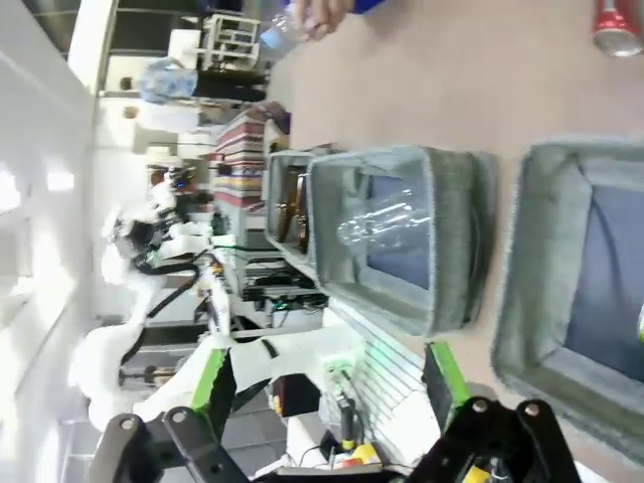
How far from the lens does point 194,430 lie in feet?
0.298

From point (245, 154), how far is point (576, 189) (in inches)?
76.47

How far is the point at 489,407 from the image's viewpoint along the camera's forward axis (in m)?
0.099

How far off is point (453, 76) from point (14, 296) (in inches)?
126.94

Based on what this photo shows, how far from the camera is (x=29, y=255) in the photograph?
2.477 m

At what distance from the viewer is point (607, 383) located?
0.806 feet

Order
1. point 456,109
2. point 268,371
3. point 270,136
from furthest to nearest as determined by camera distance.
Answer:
point 270,136 → point 268,371 → point 456,109

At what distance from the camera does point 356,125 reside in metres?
0.665

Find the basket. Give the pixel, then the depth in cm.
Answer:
(548, 252), 30.7 cm

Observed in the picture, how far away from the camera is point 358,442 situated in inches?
35.79

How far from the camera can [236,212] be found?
7.088 ft

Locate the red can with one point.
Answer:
(616, 25)

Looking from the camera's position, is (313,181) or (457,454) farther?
(313,181)

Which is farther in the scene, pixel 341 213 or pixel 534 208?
pixel 341 213

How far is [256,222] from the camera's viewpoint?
2.215 meters

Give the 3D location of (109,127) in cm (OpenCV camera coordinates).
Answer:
(-300.2, -171.0, 429.3)

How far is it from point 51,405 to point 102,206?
2984mm

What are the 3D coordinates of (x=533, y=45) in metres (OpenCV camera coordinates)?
(0.234, -0.225, 0.309)

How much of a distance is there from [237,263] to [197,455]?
7.171 ft
